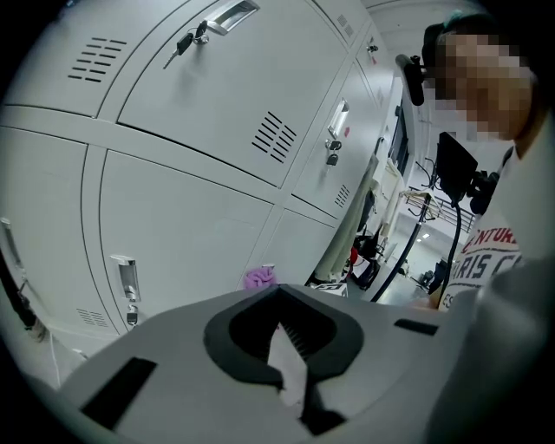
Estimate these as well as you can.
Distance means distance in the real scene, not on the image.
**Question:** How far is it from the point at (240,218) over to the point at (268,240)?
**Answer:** 8.9cm

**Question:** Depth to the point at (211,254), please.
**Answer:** 21.2cm

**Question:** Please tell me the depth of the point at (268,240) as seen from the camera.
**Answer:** 28.0cm

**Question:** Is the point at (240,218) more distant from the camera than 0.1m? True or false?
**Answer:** true

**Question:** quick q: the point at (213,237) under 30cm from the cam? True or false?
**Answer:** true

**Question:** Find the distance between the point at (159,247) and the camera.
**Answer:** 15.3cm

